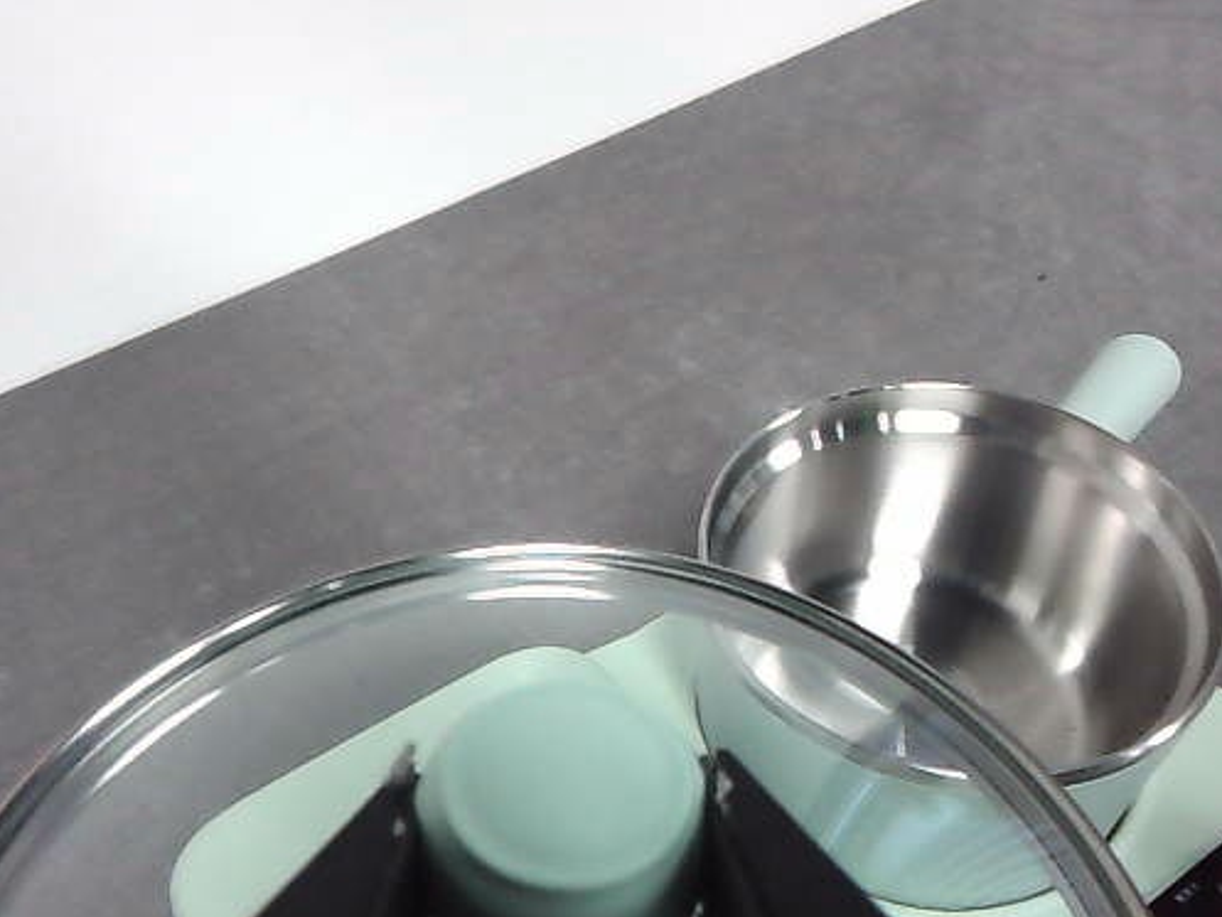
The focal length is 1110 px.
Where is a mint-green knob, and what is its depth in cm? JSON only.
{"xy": [559, 800], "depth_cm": 10.2}
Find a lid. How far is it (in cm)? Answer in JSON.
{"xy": [156, 834], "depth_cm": 16.2}
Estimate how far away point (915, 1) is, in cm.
86.2
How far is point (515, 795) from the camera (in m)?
0.102
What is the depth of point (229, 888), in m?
0.162
